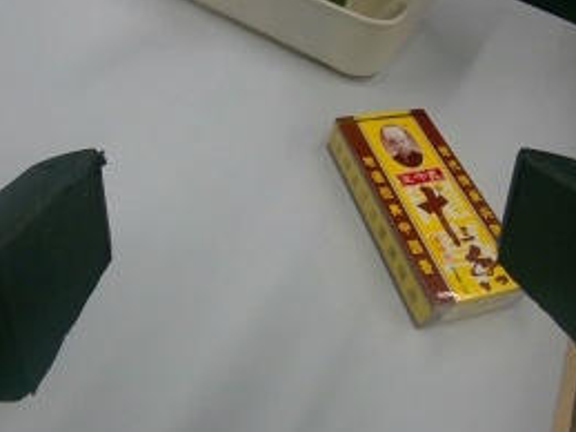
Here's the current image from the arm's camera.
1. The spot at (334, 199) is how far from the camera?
Roughly 0.268 m from the viewpoint.
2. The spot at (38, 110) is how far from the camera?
Roughly 0.270 m from the viewpoint.
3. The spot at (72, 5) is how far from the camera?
Roughly 0.335 m from the viewpoint.
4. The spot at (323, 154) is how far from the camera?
Roughly 0.288 m from the viewpoint.
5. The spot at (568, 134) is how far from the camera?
Roughly 0.341 m from the viewpoint.
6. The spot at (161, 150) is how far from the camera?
Roughly 0.268 m from the viewpoint.
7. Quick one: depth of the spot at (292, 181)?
0.270 m from the camera.
